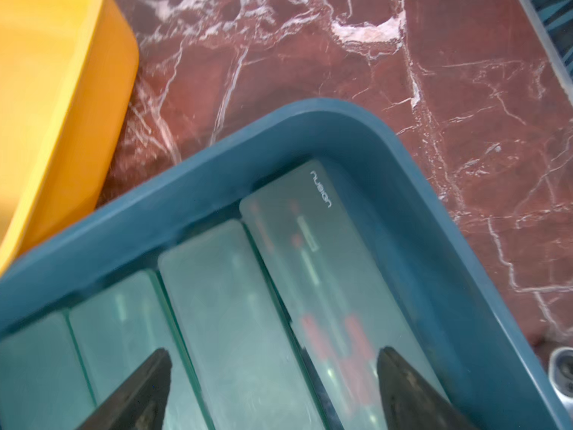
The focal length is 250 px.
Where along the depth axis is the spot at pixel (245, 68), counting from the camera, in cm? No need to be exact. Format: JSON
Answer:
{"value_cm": 23}
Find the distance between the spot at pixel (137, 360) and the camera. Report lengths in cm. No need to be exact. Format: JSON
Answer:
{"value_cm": 18}
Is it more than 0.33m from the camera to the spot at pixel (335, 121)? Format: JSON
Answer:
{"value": false}
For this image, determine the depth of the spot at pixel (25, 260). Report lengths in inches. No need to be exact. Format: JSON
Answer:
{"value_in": 6}
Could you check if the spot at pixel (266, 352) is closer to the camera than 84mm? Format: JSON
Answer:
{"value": false}
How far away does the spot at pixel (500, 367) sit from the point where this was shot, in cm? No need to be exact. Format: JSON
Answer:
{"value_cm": 15}
